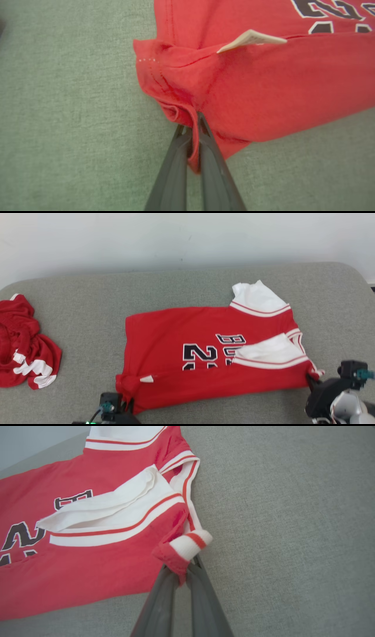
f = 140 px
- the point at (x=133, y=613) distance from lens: 14.5 cm
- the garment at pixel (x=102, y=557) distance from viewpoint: 16.2 cm
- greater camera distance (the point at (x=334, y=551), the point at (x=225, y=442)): the point at (x=225, y=442)
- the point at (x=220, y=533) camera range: 15.2 cm
